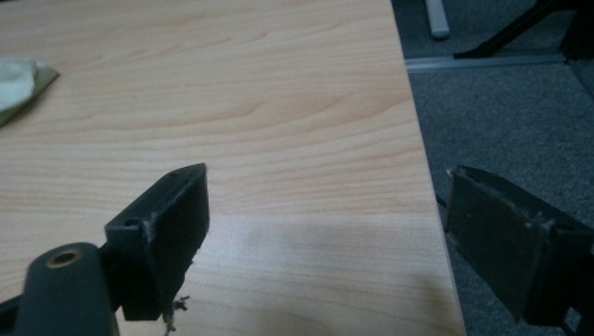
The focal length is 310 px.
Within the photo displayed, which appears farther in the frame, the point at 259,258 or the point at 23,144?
the point at 23,144

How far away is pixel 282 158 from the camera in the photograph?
16.8 cm

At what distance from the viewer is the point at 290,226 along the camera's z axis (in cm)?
14.0

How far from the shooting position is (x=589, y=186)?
2.635 feet

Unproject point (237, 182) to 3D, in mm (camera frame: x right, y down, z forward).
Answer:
(-31, 8, 162)

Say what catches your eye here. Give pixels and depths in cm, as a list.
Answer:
- carpet (505, 126): 97.2 cm

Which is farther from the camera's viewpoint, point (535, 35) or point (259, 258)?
point (535, 35)

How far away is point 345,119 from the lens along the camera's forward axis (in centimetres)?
17.9

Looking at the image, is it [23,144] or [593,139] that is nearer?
[23,144]

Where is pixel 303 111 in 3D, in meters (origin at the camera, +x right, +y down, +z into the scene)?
(0.004, -0.035, 0.191)

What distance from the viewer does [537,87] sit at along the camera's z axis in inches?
41.57

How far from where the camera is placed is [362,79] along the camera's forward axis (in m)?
0.20

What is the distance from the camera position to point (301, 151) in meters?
0.17

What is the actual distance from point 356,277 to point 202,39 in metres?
0.26

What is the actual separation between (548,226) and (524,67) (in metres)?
1.40

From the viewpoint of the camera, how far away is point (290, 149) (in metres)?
0.17

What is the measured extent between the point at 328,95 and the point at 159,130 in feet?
0.38

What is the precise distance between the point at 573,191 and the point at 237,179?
100.1 cm
